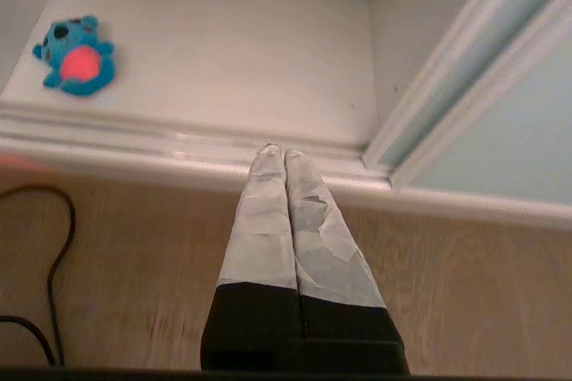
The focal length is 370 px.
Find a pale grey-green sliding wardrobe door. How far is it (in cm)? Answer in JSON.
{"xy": [553, 115], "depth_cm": 48.9}
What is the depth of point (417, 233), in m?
0.757
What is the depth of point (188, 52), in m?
0.809
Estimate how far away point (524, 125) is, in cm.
51.2
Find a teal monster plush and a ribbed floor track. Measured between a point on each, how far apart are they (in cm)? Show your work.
Teal monster plush: at (77, 55), depth ≈ 69.7 cm
Ribbed floor track: at (163, 149), depth ≈ 71.6 cm
Difference in the image plane ≈ 23.6 cm
Depth difference = 71.6 - 69.7 = 1.9 cm
Total distance = √(difference in the image plane² + depth difference²) = √(23.6² + 1.9²) = 23.7 cm
